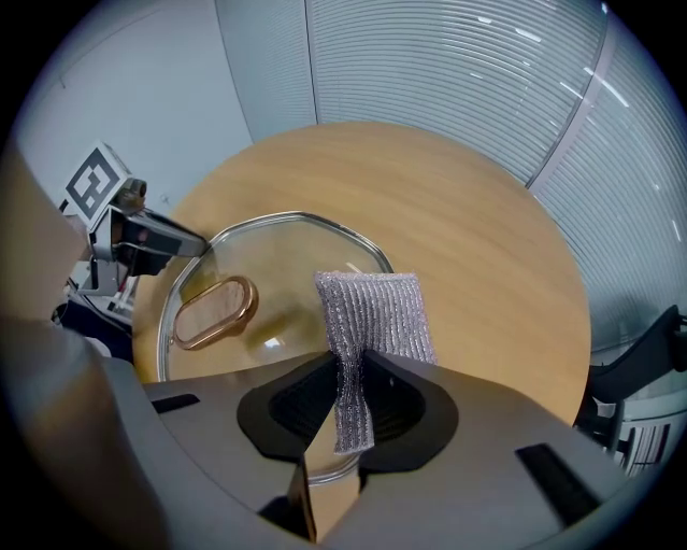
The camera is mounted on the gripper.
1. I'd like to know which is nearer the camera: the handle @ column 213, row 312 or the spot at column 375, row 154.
The handle @ column 213, row 312
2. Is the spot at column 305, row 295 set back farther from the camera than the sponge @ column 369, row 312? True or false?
True
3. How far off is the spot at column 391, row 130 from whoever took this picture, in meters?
0.387 m
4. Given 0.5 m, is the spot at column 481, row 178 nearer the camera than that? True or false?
True
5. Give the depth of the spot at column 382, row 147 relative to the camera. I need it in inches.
12.4 in
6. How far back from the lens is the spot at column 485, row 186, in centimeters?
24.6 cm
